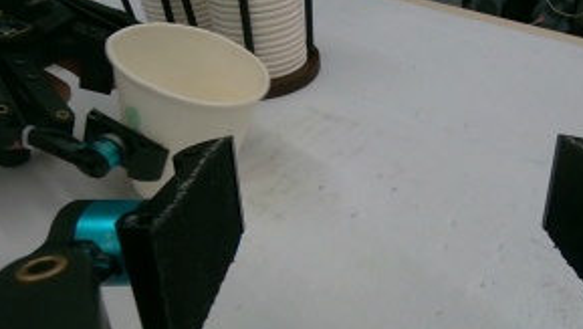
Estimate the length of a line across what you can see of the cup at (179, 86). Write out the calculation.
Actual span ≈ 7.6 cm
Edge pixels: (119, 95), (266, 74)
Span in pixels = sqrt((266 - 119)^2 + (95 - 74)^2) = 148 px
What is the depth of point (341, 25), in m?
0.47
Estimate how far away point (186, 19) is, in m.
0.39
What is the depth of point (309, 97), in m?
0.35
